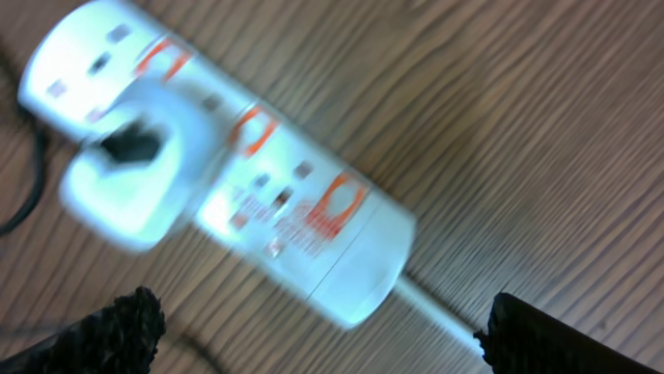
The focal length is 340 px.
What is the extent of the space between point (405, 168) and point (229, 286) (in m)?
0.123

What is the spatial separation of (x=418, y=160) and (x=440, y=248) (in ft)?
0.171

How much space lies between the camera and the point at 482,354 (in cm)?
19.6

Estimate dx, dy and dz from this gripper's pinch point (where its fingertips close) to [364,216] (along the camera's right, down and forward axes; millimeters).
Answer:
(18, -20, 71)

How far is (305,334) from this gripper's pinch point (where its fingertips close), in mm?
120

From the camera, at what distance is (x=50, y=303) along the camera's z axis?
20.5 centimetres

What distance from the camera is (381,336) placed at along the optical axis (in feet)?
0.654

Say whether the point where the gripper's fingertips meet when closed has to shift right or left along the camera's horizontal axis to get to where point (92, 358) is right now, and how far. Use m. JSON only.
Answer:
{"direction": "left", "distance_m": 0.048}

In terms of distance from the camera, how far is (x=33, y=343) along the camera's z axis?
0.209 metres

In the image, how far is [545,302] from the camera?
19.3 centimetres

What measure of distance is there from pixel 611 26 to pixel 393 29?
0.368 ft

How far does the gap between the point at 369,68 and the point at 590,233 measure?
15.4 centimetres

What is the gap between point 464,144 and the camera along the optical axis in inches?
7.22

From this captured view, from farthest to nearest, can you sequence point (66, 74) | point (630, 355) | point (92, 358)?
point (630, 355) → point (66, 74) → point (92, 358)

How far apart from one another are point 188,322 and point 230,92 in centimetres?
13.9

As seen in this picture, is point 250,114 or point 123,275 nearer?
point 250,114

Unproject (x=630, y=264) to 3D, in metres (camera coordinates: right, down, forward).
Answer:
(0.170, 0.044, 0.188)

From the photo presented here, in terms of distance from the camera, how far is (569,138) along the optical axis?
0.181m

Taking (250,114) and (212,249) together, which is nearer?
(250,114)

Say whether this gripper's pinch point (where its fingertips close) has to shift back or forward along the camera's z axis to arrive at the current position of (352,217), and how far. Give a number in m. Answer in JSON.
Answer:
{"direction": "forward", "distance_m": 0.071}

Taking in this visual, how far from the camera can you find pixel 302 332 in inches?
7.92

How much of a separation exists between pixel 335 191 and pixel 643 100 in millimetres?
171

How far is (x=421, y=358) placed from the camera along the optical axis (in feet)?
0.657

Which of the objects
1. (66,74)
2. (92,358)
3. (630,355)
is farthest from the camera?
(630,355)

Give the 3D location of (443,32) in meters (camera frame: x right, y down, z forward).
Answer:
(0.060, -0.080, 0.176)

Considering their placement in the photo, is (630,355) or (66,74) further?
(630,355)

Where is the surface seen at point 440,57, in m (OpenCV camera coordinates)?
(0.059, -0.068, 0.178)
